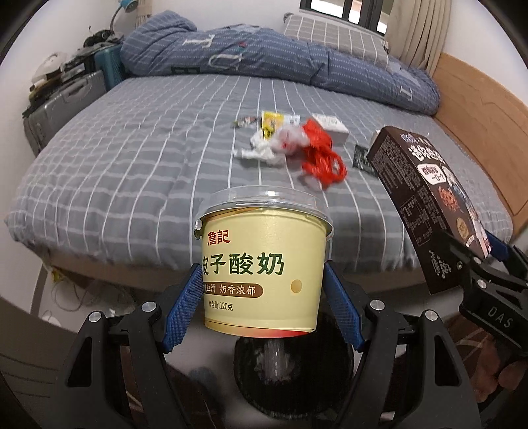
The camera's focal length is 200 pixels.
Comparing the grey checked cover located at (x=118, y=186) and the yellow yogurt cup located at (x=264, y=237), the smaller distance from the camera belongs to the yellow yogurt cup.
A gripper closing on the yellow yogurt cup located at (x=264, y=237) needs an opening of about 62 mm.
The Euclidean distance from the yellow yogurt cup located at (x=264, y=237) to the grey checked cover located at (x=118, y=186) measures 299 mm.
